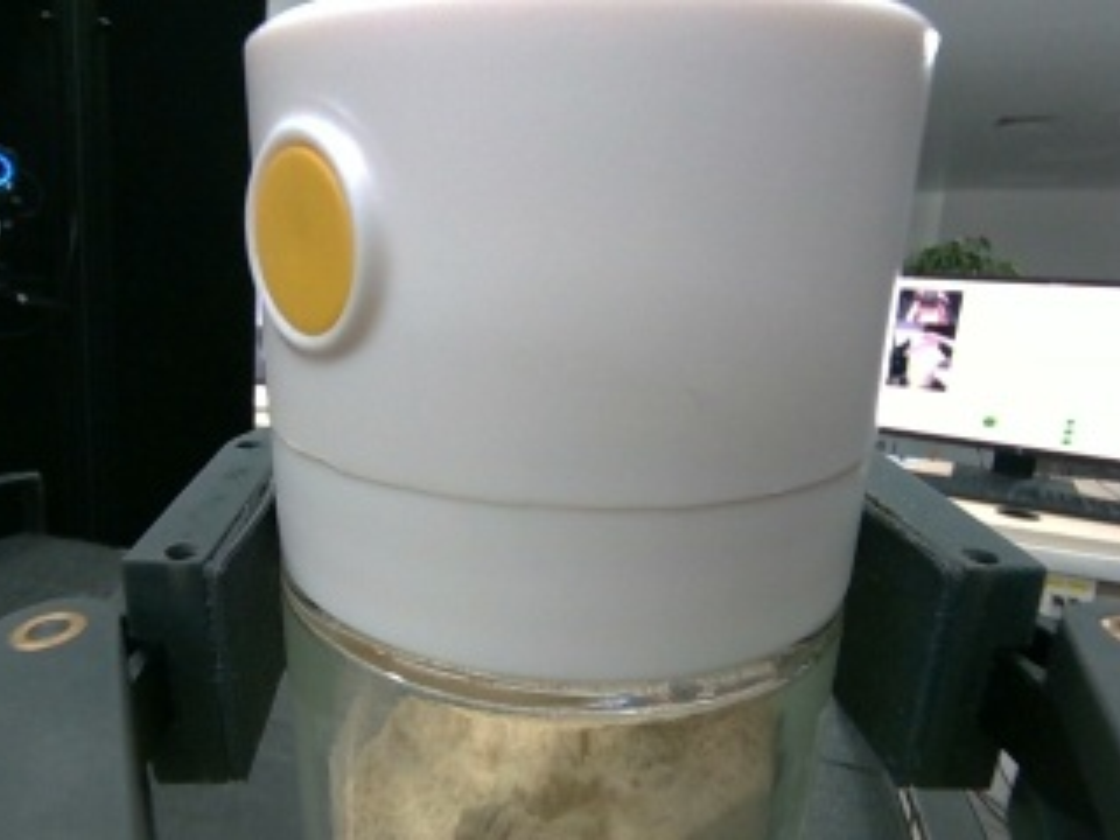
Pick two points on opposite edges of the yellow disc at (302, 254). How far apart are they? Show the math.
Physical size ≈ 1.4 cm
Endpoints: (302, 148), (302, 330)
Size in pixels = 330 - 148 = 182 px
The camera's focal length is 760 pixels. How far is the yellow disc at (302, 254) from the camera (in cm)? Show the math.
Distance = focal length × physical size / size in pixels = 760 × 1.4 / 182 = 5.8 cm
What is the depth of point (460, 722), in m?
0.065
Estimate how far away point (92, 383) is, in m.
1.315
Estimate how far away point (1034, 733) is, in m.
0.069
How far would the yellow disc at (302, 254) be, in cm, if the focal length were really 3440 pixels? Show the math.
Distance = focal length × physical size / size in pixels = 3440 × 1.4 / 182 = 26.5 cm
